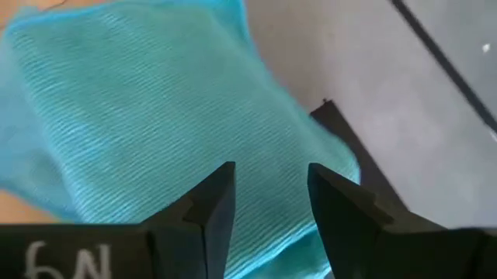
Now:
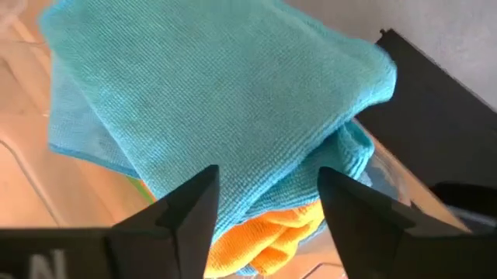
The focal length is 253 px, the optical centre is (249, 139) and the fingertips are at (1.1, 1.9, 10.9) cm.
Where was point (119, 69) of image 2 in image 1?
[98, 110]
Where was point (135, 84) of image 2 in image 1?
[113, 131]
